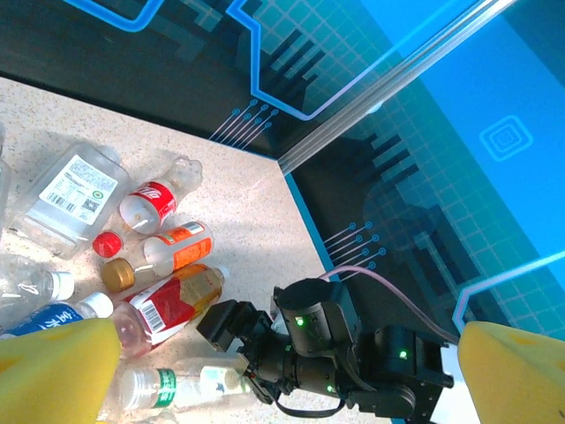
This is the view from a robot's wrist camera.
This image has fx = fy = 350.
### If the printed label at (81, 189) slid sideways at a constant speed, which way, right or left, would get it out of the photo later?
right

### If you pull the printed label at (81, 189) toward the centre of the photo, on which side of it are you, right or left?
right

